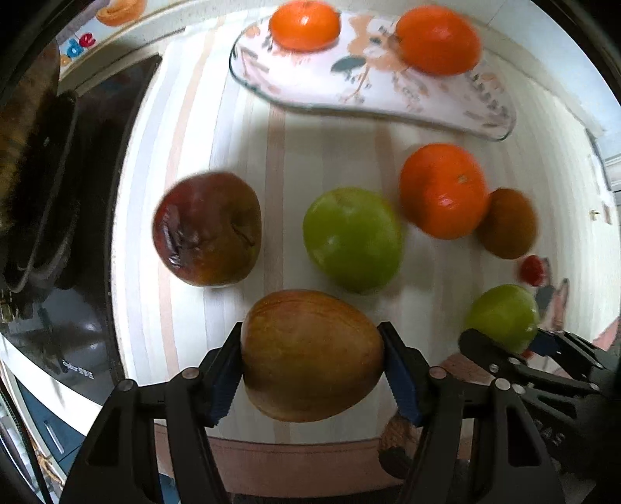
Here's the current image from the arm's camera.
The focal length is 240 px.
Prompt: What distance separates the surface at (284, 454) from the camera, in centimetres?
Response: I'd say 15.0 cm.

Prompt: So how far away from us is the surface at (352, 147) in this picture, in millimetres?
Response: The depth is 158 mm.

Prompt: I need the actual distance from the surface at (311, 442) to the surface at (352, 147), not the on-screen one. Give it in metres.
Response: About 0.231 m.

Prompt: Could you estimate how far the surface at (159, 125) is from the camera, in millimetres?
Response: Roughly 154 mm.

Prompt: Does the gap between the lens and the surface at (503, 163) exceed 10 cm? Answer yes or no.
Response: Yes.

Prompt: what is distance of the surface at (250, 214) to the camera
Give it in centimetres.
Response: Its depth is about 11.9 cm.

